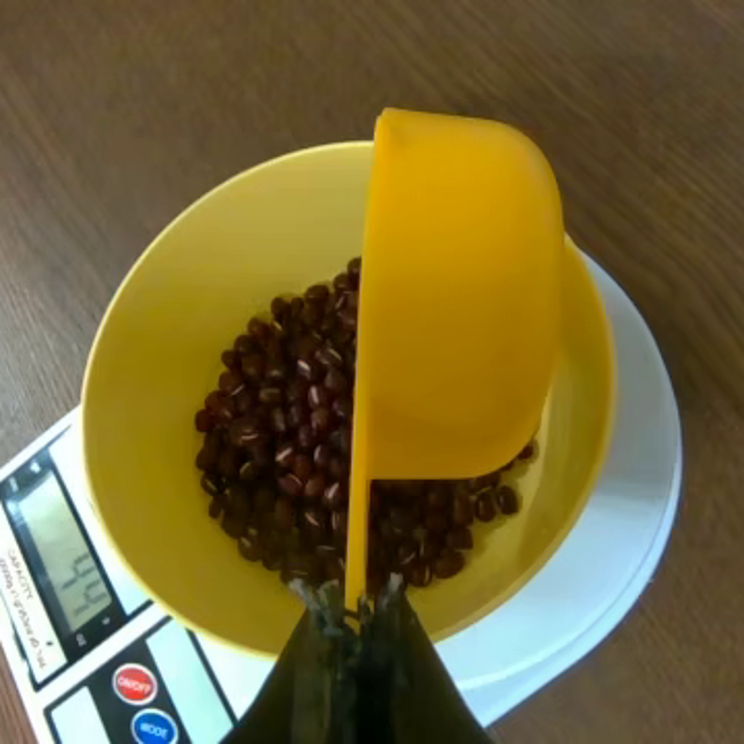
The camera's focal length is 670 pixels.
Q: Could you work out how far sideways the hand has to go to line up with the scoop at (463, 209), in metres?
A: right 0.016 metres
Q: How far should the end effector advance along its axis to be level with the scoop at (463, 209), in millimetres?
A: 41 millimetres
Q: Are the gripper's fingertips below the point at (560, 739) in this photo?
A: no
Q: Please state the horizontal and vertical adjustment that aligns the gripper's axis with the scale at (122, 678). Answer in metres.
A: left 0.073 metres, down 0.095 metres
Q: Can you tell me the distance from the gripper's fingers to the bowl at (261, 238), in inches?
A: 4.6 inches
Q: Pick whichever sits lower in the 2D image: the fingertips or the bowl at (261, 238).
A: the fingertips
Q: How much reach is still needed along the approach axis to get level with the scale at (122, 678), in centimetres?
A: 7.0 centimetres
